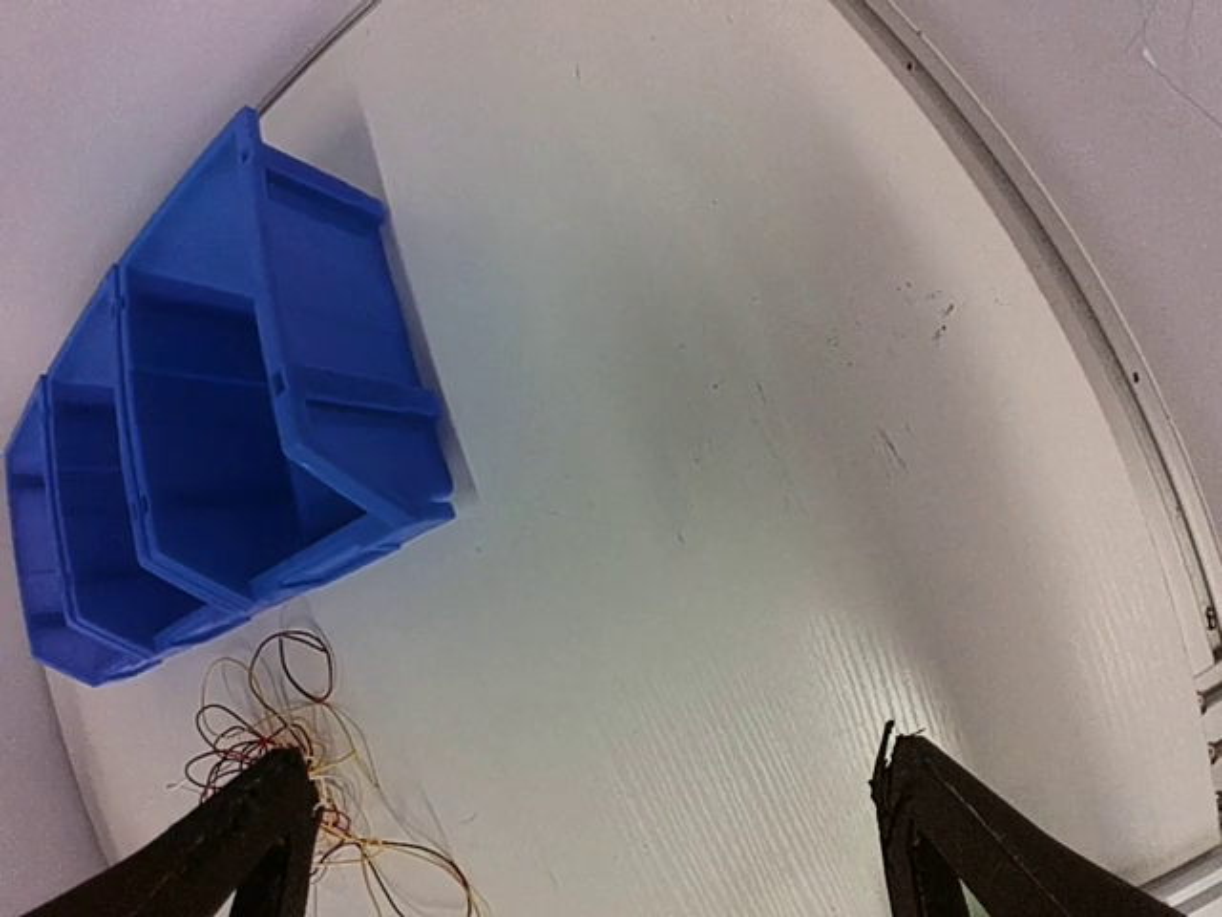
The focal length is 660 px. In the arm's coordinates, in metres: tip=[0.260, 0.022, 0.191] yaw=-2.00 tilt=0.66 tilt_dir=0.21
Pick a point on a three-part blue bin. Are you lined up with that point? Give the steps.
Three-part blue bin: pixel (226, 444)
Where the gripper would land if lowered vertically: (786, 600)
Error right in the image ≈ -0.322 m
Error up in the image ≈ 0.080 m
Image right, in the arm's axes = (cos(yaw), sin(yaw)) = (cos(-2.00), sin(-2.00)) = (-0.416, -0.909)
Image up, in the arm's axes = (-sin(yaw), cos(yaw)) = (0.909, -0.416)
Move = error right × image right + error up × image up = -0.322 × (-0.416, -0.909) + 0.080 × (0.909, -0.416) = (0.207, 0.259) m
Target = tip + move = (0.260, 0.022) + (0.207, 0.259) = (0.467, 0.281) m
Distance to move = √(0.207² + 0.259²) = 0.332 m
Lined up (within 0.02 m)? 0.332 ≥ 0.02, so no
